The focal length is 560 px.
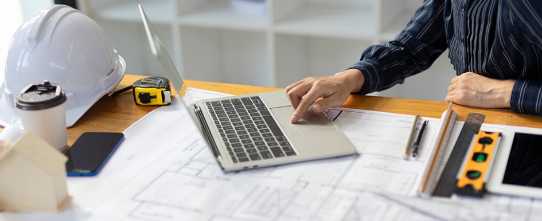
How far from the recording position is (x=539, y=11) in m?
1.14

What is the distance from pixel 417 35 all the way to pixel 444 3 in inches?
4.1

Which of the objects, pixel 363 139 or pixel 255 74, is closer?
pixel 363 139

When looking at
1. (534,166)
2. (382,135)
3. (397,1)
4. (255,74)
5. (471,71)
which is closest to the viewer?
(534,166)

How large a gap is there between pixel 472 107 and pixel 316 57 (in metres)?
1.50

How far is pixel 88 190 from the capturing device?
915 mm

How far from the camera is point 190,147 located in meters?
1.06

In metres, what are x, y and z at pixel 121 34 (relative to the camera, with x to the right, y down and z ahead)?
(-0.75, -0.38, 2.84)

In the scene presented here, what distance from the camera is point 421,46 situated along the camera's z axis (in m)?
1.48

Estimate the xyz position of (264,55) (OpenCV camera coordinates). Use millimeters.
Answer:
(-31, -271, 2760)

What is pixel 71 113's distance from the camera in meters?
1.20

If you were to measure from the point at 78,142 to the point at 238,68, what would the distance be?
1799 millimetres

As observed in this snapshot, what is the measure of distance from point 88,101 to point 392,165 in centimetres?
67

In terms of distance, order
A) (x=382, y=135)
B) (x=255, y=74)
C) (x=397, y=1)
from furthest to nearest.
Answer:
(x=255, y=74) → (x=397, y=1) → (x=382, y=135)

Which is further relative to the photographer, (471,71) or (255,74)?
(255,74)

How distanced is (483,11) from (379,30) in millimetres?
903

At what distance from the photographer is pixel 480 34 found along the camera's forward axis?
4.17ft

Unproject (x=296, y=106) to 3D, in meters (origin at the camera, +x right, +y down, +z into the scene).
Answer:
(0.05, -0.01, 1.19)

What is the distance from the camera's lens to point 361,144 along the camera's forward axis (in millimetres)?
1040

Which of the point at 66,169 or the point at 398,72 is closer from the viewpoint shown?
the point at 66,169

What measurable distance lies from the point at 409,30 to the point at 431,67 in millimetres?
992

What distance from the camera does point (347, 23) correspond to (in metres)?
2.26

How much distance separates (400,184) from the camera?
0.90 m
